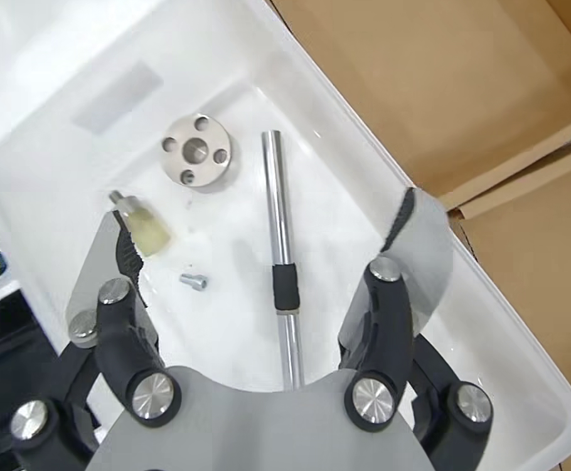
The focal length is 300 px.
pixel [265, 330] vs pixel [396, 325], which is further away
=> pixel [265, 330]
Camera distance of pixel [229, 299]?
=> 24.6 cm
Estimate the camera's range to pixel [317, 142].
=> 23.2 cm
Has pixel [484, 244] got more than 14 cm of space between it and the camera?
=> yes
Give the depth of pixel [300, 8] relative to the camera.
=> 21.7 cm
